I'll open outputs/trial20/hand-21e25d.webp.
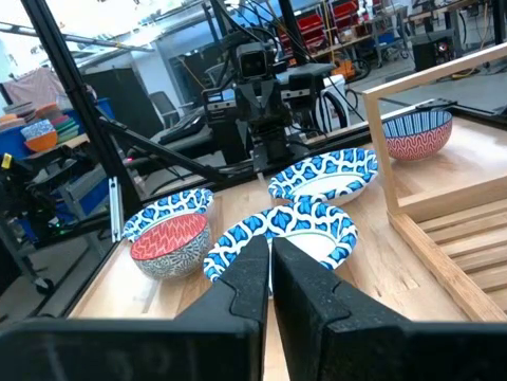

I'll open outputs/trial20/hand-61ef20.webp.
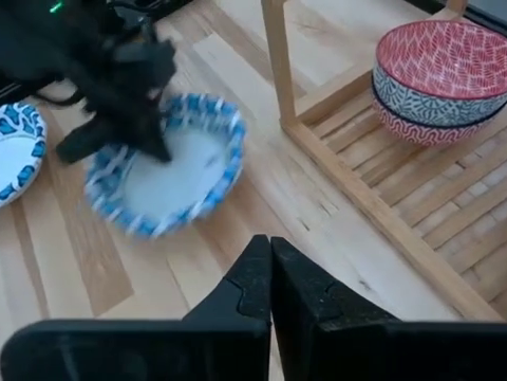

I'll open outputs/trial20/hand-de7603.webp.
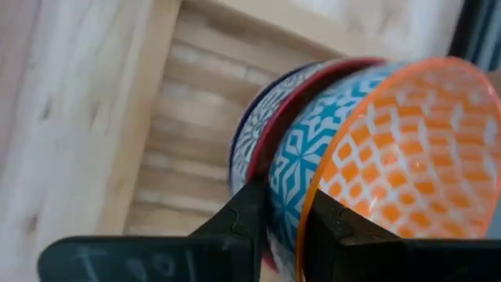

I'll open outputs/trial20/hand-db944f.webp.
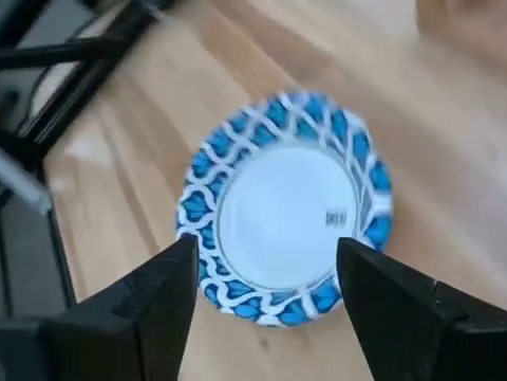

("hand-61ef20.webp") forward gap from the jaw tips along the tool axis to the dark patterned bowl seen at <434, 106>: 19.5 cm
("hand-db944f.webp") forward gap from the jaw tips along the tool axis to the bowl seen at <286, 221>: 15.3 cm
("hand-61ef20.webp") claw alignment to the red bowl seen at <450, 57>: right by 18.1 cm / up by 6.3 cm
